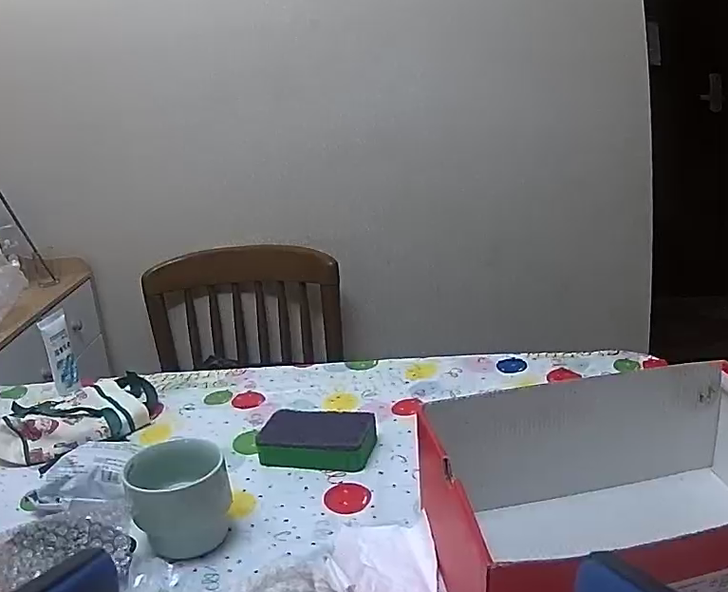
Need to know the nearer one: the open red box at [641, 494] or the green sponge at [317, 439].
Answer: the open red box
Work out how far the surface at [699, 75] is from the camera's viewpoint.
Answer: 2.80 m
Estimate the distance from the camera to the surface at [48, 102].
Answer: 1.39 m
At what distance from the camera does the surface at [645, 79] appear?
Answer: 1.39 m
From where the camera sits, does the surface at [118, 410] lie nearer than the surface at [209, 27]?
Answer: yes
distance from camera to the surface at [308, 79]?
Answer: 1.40 m
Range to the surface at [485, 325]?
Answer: 1.53 m
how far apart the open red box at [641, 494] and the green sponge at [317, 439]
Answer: 0.29 m
